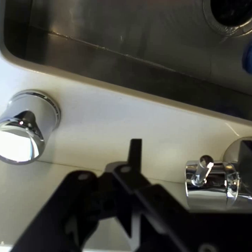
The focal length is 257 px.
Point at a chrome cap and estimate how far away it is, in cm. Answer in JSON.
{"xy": [22, 127], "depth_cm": 19.1}
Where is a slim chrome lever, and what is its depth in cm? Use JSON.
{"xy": [205, 170], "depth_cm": 22.7}
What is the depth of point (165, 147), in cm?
29.1
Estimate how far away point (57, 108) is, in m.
0.24
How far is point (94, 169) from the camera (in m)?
0.29
